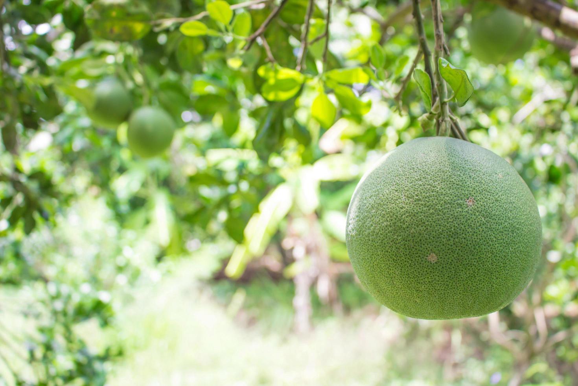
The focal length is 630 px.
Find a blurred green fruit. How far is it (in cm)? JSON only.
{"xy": [499, 34], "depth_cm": 114.7}
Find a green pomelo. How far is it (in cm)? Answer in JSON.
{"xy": [443, 231], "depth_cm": 55.2}
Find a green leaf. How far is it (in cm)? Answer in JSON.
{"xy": [457, 81], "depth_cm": 56.9}
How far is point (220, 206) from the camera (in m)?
1.263
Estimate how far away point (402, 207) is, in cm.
56.5
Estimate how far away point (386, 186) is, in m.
0.585
